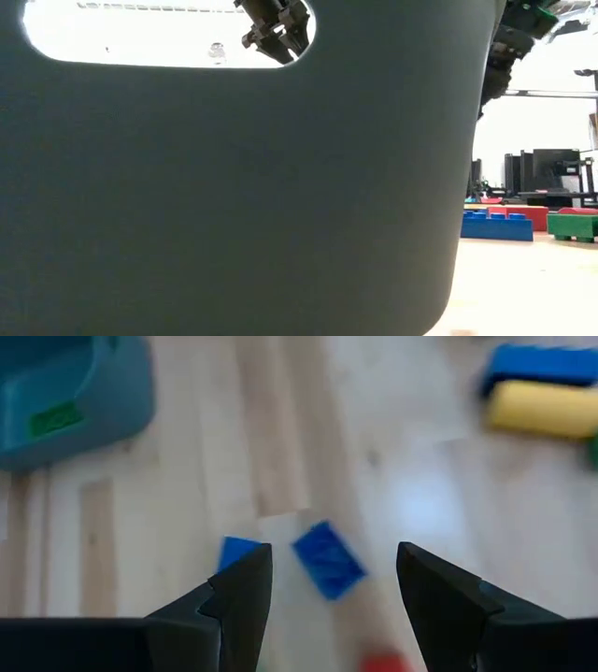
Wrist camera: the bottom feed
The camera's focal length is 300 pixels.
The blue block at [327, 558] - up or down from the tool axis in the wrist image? down
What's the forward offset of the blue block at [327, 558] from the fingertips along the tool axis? about 8.8 centimetres
